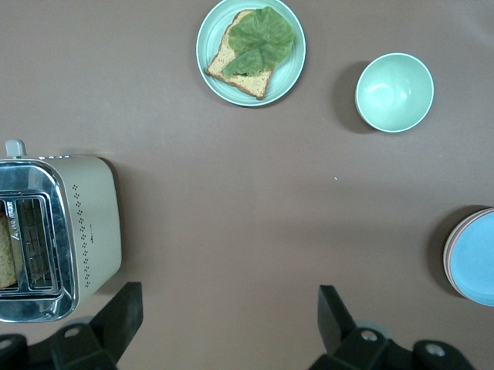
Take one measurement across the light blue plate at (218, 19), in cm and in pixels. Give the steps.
True size ≈ 20.0 cm
Opposite edges: (196, 53), (305, 53)
Apparent size = 305 − 196 = 109 px
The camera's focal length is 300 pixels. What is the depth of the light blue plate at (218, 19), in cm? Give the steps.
Distance = focal length × true size ÷ apparent size = 300 × 20.0 ÷ 109 = 55.0 cm
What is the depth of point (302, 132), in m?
0.58
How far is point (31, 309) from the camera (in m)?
0.46
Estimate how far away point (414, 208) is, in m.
0.60
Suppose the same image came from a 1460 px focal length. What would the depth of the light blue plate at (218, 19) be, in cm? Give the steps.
Distance = focal length × true size ÷ apparent size = 1460 × 20.0 ÷ 109 = 267.9 cm
